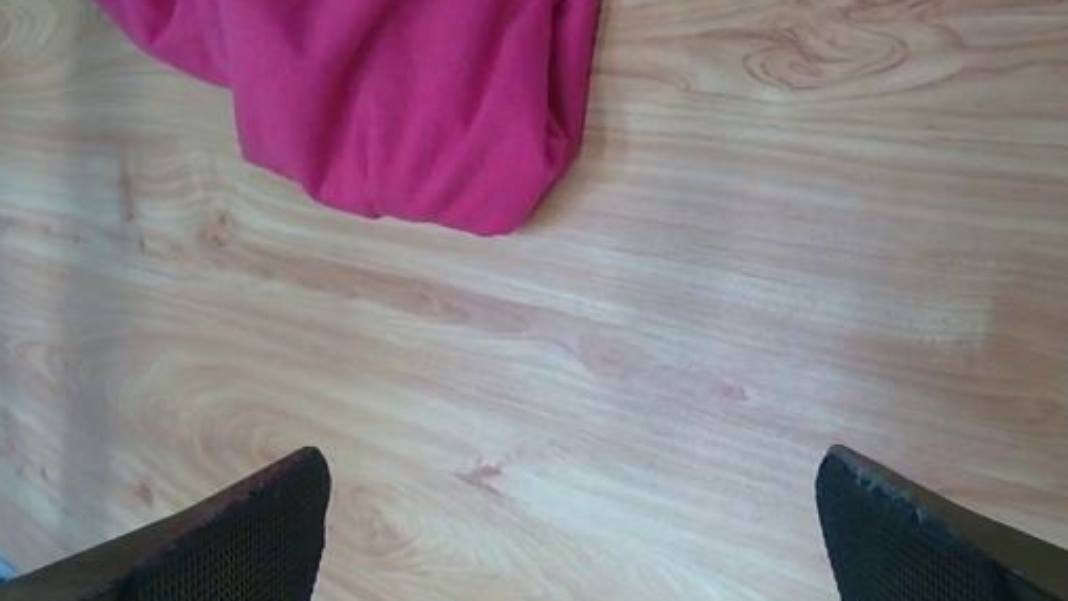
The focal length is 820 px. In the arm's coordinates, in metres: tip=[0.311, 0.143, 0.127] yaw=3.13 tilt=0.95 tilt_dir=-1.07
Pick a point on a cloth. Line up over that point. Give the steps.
Cloth: at (394, 7)
Going straight down, the gripper lands at: (797, 401)
Offset right in the image ≈ -0.116 m
Offset up in the image ≈ 0.123 m
Image right, in the arm's axes = (cos(yaw), sin(yaw)) = (cos(3.13), sin(3.13)) = (-1.000, 0.012)
Image up, in the arm's axes = (-sin(yaw), cos(yaw)) = (-0.012, -1.000)
Move = offset right × image right + offset up × image up = -0.116 × (-1.000, 0.012) + 0.123 × (-0.012, -1.000) = (0.115, -0.124) m
Goal = tip + move = (0.311, 0.143) + (0.115, -0.124) = (0.426, 0.019) m
Length of the move = √(0.115² + (-0.124)²) = 0.169 m
Lined up to begin with (within 0.02 m)? 0.169 ≥ 0.02, so no
